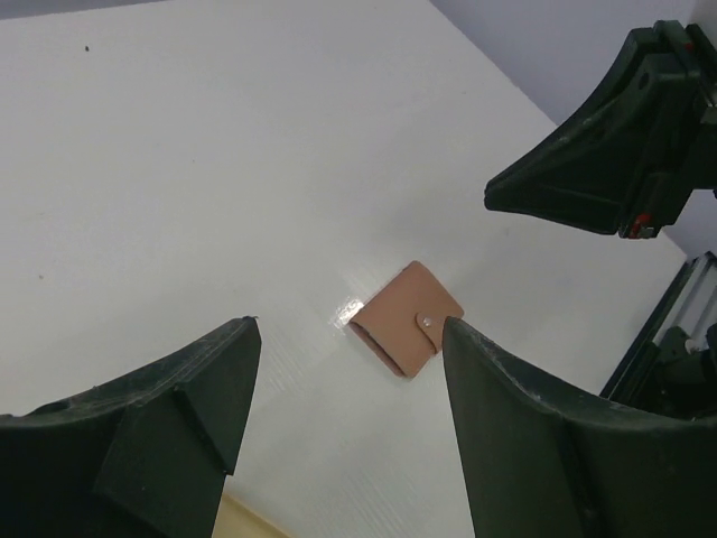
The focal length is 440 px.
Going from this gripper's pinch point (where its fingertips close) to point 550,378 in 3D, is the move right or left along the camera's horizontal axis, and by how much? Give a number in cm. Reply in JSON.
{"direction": "right", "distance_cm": 4.5}

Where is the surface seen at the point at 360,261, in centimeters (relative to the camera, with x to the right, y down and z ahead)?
(0.1, -1.0, 45.8)

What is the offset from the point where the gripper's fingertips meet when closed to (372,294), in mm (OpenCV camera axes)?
(18, 7, 295)

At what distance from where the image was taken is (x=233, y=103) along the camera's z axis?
1.647 feet

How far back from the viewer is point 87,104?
43.6cm

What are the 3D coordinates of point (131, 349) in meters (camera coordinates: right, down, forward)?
(-0.179, 0.061, 0.344)

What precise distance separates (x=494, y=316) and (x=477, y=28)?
0.590 metres

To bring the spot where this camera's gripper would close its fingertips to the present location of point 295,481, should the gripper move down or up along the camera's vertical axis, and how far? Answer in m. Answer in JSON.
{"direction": "down", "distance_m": 0.147}

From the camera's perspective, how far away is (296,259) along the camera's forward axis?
1.421 ft

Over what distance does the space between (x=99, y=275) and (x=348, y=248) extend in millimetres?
229

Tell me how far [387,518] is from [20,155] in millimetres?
444

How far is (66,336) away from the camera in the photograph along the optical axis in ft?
1.089

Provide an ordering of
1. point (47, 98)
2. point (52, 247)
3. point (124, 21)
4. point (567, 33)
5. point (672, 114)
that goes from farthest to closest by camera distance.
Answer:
point (567, 33), point (124, 21), point (47, 98), point (52, 247), point (672, 114)

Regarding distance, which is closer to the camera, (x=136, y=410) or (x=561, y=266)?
(x=136, y=410)

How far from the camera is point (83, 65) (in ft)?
1.497

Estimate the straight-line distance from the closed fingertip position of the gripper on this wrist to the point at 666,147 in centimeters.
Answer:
18.0

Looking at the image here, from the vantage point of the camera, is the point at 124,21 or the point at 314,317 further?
the point at 124,21

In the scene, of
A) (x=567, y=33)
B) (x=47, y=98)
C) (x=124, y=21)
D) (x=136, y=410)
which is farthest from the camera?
(x=567, y=33)

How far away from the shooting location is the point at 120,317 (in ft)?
1.154

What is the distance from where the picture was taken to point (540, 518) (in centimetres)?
7.0

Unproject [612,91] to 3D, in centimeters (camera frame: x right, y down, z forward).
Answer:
(12.9, -9.2, 22.0)

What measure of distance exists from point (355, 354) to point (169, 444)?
0.329 metres

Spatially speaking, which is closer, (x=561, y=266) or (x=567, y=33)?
(x=561, y=266)

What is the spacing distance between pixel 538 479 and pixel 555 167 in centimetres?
21.5

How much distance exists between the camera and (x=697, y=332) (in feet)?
1.948

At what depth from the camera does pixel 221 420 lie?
0.110 meters

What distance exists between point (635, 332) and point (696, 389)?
0.330 ft
